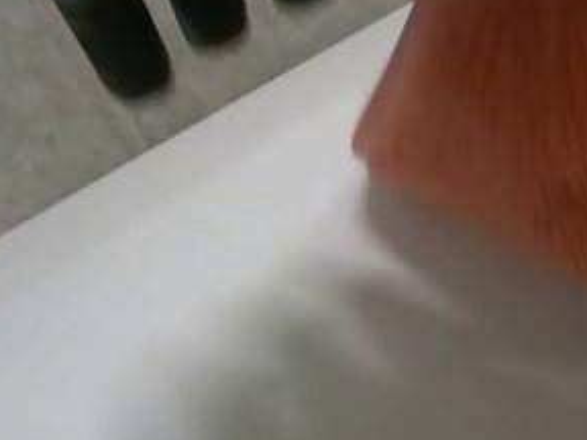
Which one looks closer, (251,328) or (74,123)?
(251,328)

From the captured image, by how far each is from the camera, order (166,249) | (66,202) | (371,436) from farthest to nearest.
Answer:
(66,202), (166,249), (371,436)

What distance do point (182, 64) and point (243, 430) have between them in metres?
0.429

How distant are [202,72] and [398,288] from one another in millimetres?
405

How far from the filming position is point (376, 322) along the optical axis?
8.00 inches

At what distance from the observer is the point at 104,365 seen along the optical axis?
0.257 m

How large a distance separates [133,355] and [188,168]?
8.30 inches

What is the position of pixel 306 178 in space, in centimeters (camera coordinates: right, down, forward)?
(0.6, -1.7, 33.3)

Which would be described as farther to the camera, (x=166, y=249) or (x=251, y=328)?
(x=166, y=249)

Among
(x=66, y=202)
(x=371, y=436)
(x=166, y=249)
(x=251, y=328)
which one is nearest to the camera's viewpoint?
(x=371, y=436)

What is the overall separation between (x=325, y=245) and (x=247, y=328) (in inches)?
1.67

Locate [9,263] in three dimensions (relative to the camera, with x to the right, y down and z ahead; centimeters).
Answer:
(-14.7, 2.4, 45.5)

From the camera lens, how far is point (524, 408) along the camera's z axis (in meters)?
0.150

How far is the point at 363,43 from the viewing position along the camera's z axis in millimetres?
558

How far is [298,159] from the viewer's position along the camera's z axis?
0.364 metres

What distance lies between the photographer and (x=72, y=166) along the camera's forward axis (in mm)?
560

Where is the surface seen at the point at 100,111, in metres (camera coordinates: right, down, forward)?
(-0.125, -0.072, 0.564)

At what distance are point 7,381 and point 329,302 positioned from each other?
126mm

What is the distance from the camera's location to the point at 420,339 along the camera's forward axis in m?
0.187

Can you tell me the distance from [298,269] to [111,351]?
65mm

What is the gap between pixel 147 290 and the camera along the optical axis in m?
0.300

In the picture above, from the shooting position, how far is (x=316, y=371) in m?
0.195

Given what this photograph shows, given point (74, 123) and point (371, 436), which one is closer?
point (371, 436)
